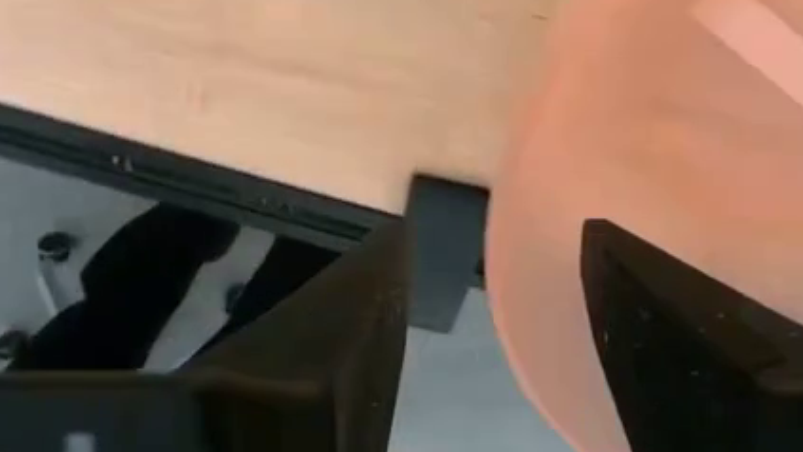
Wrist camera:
Lining my fingers up with the pink bowl at (752,114) takes a sideways move of 72 millimetres right.
In the wrist view, the vertical jog that puts the tool tip in line with the pink bowl at (752,114) is 3 millimetres up.
Measured along the approach axis, the fingertips are short of the pink bowl at (752,114) by 60 millimetres.
